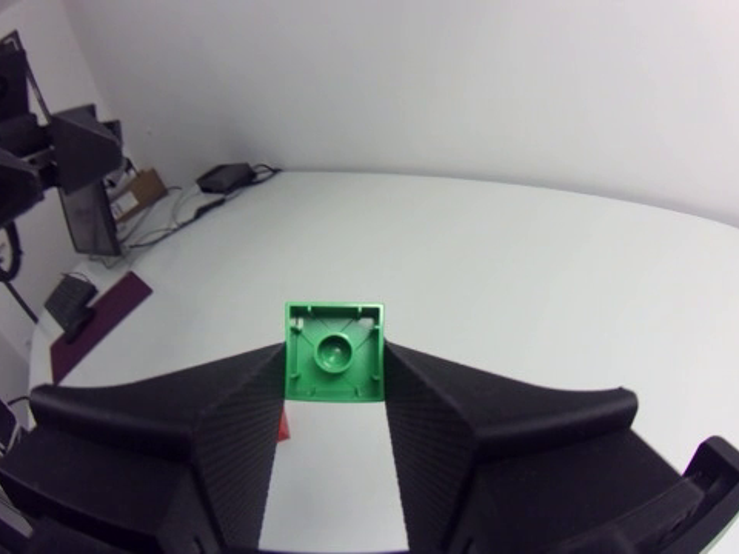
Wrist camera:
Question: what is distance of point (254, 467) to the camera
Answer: 2.5 in

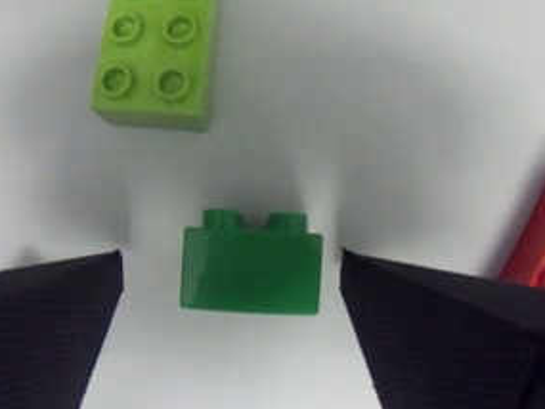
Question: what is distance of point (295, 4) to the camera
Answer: 5.2 in

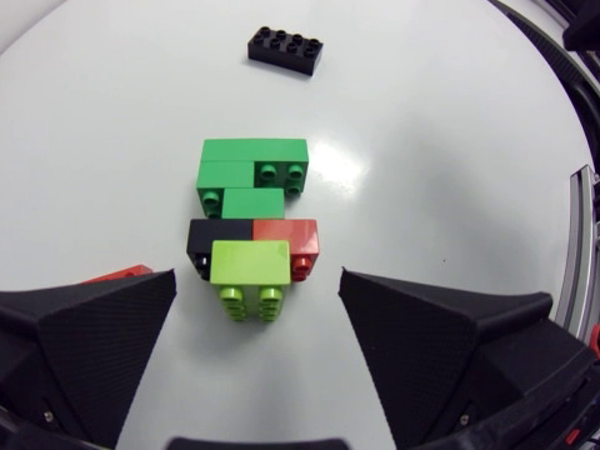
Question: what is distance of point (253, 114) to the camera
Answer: 8.2 in

